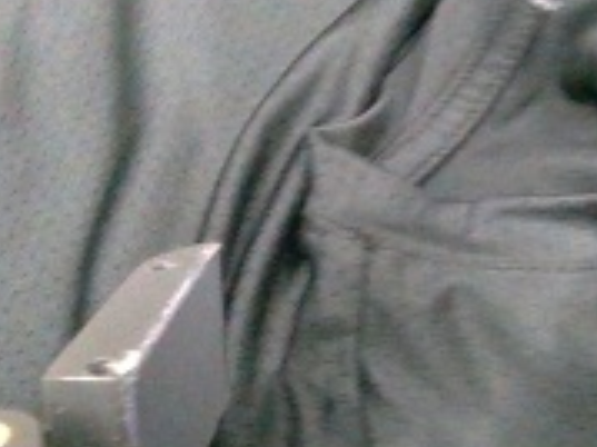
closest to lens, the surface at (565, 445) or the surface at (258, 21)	the surface at (565, 445)
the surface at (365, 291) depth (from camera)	5.1 inches
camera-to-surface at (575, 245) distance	4.6 inches
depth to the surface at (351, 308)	5.1 inches
